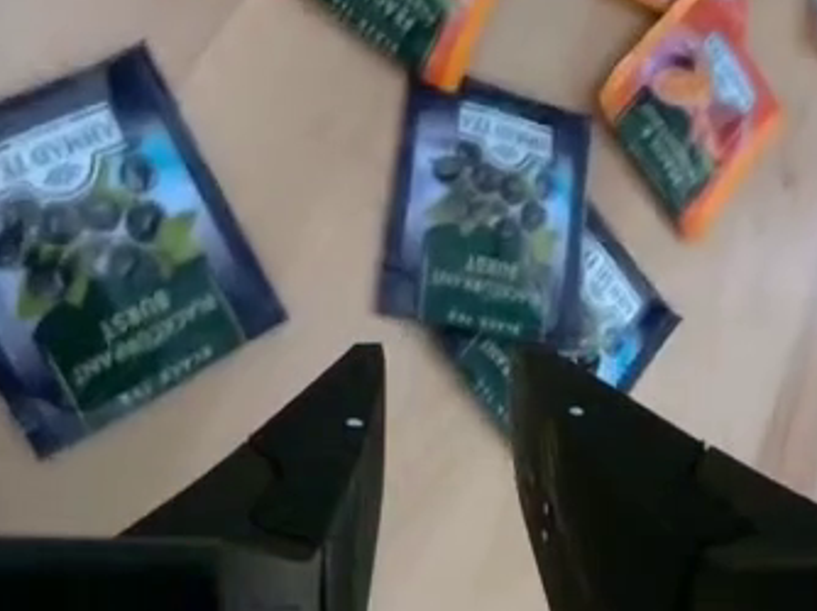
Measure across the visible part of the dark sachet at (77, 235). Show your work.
Physical size ≈ 7.3 cm
Edge pixels: (8, 102), (160, 392)
Apparent size = sqrt((160 - 8)^2 + (392 - 102)^2) = 327 px
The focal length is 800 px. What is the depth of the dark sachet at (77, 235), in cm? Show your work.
Distance = focal length * physical size / apparent size = 800 * 7.3 / 327 = 17.9 cm
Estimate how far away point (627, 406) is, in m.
0.083
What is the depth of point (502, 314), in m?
0.227
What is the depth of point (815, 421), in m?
0.299
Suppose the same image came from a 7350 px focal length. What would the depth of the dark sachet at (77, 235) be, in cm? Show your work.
Distance = focal length * physical size / apparent size = 7350 * 7.3 / 327 = 164.1 cm
